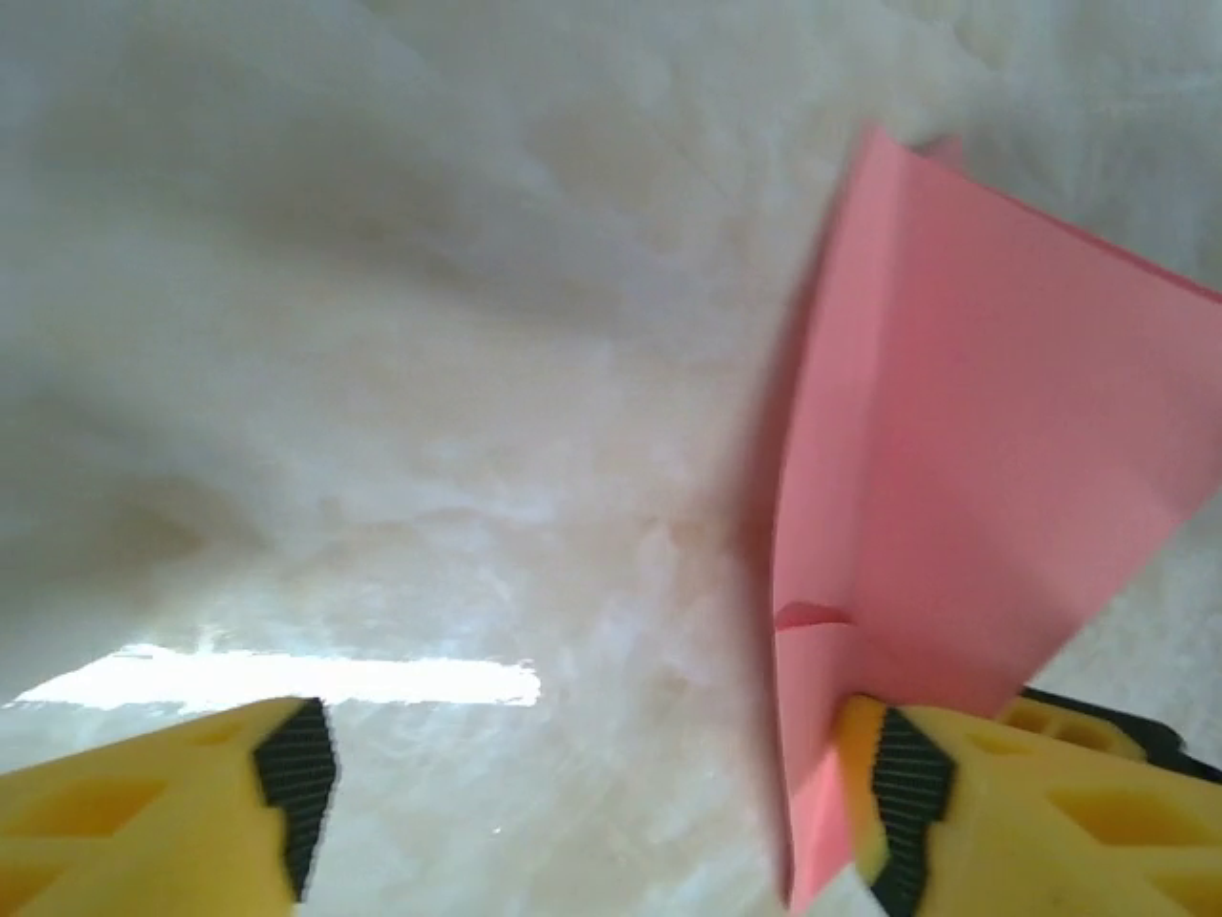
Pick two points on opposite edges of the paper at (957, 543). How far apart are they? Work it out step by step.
True span ≈ 7.4 cm
Edges: (778, 510), (1131, 575)
Apparent span = √((1131 − 778)² + (575 − 510)²) = 359 px
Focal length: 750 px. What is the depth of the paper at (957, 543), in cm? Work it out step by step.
Distance = focal length × true span / apparent span = 750 × 7.4 / 359 = 15.5 cm
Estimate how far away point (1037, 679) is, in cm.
27.0
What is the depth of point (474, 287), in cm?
11.8
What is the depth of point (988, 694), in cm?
17.7
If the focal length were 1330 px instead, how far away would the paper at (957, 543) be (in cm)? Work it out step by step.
Distance = focal length × true span / apparent span = 1330 × 7.4 / 359 = 27.4 cm
